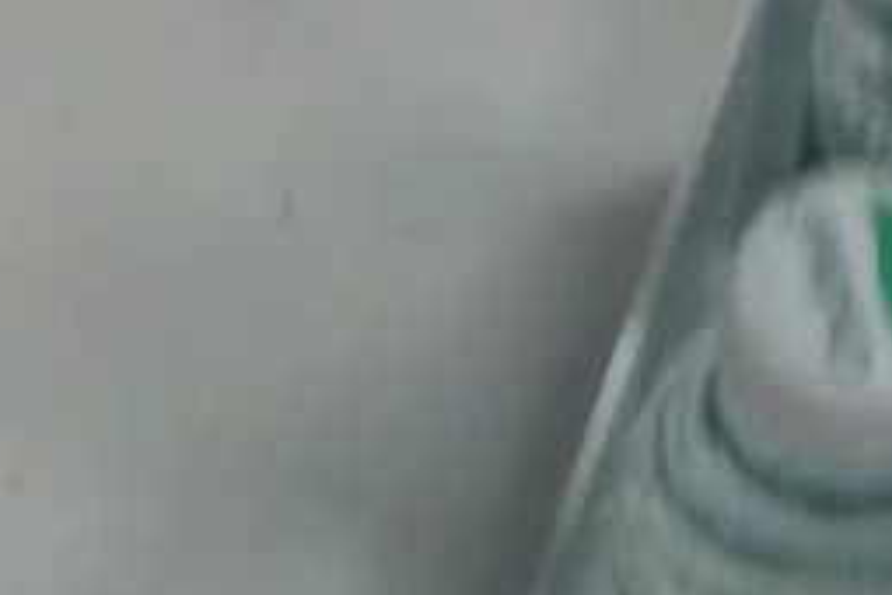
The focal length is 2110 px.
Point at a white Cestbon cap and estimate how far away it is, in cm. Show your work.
Position in the image: (858, 313)
Edge pixels: (828, 474), (884, 168)
Size in the image = √((884 − 828)² + (474 − 168)²) = 311 px
Physical size ≈ 3.9 cm
Distance = focal length × physical size / size in the image = 2110 × 3.9 / 311 = 26.5 cm
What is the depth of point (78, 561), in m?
0.46
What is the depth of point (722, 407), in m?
0.28
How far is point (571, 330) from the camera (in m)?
0.47
